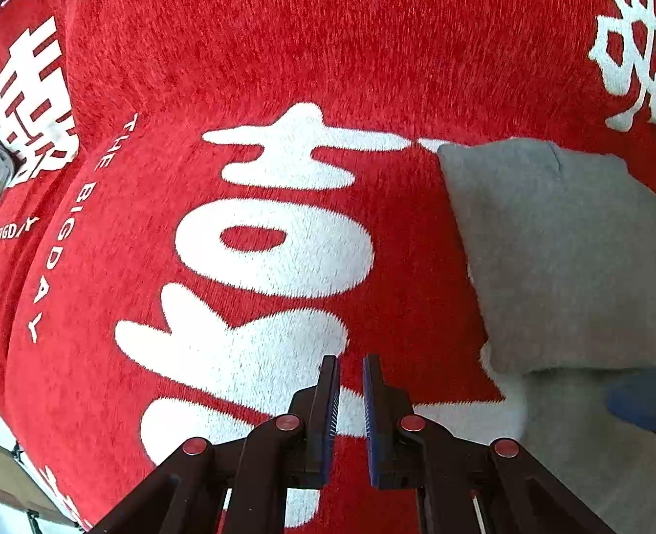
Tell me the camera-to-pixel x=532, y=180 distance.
about 17.8 cm
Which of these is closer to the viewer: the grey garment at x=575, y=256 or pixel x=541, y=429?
pixel x=541, y=429
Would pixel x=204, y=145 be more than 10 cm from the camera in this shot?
yes
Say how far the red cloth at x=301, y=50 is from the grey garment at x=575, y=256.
about 26.5 cm
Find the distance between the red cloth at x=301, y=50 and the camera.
about 21.1 cm
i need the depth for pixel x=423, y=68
about 20.4 cm
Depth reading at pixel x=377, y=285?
about 17.0 cm
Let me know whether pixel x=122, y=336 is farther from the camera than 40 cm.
no
